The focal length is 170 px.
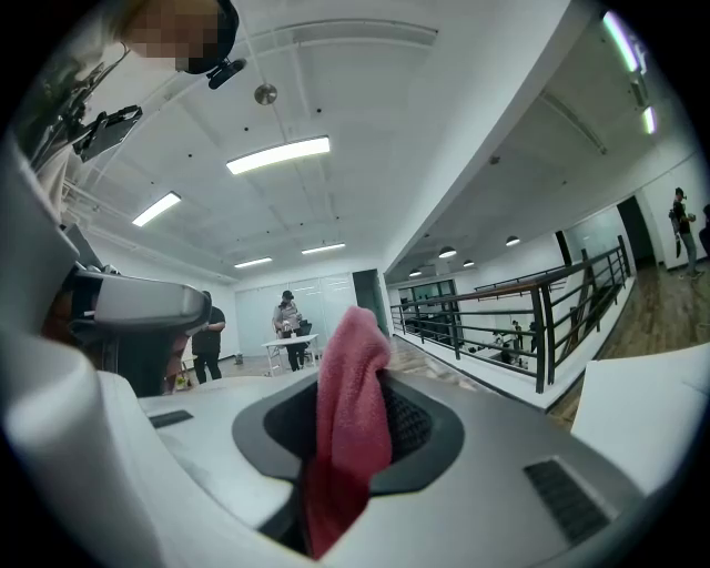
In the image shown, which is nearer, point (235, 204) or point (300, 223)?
point (235, 204)

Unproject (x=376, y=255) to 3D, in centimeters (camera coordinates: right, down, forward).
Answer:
(76.7, -86.6, 544.5)

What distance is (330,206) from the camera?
396.9 centimetres

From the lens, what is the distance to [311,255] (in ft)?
18.109

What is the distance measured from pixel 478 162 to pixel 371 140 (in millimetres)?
1861

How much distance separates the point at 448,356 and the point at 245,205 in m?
4.918

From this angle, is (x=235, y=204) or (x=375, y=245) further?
(x=375, y=245)

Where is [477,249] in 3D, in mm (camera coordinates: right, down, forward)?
(4981, -1319, 5745)

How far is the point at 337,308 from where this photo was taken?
5.309 m

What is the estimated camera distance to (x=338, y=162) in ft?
8.751

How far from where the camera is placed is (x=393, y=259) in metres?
4.229

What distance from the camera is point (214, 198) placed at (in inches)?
105.32

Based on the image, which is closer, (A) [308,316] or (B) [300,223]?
(B) [300,223]

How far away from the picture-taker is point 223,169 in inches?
83.59

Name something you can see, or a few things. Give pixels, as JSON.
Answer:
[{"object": "cloth", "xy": [351, 409]}]

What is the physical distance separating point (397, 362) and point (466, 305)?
19.172ft

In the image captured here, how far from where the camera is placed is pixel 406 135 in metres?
1.936

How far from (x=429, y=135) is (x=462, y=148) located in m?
0.645
